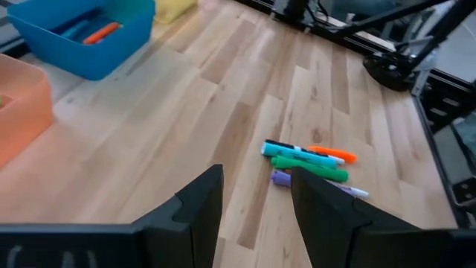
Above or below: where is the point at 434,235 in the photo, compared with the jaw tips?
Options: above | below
below
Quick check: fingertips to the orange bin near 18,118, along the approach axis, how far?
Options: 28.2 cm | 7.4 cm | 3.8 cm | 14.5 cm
14.5 cm
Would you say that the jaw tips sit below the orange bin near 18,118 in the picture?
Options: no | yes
yes
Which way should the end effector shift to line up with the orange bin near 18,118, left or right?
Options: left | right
left
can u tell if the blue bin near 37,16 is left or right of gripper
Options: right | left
left
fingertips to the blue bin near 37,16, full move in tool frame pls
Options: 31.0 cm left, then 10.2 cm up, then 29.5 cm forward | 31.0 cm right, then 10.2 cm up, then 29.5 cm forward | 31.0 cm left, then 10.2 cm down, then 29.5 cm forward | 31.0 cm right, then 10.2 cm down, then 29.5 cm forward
31.0 cm left, then 10.2 cm up, then 29.5 cm forward
